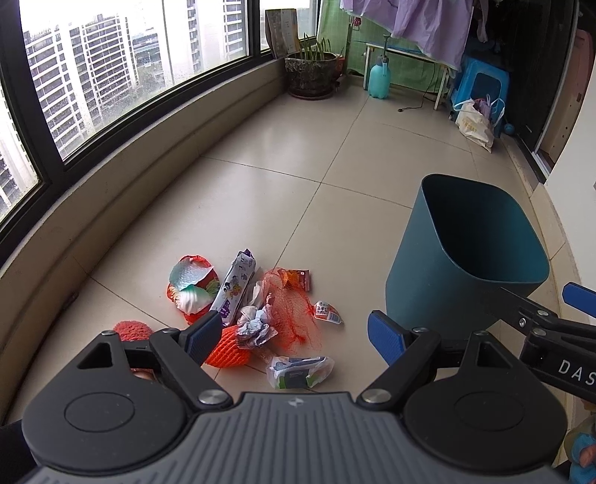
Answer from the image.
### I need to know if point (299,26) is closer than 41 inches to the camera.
no

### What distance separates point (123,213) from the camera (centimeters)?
71.9 centimeters

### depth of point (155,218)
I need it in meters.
0.762 meters

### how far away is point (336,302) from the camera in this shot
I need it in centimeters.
60.0 centimeters

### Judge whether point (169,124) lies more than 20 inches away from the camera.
yes

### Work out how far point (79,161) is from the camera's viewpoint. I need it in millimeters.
545 millimeters

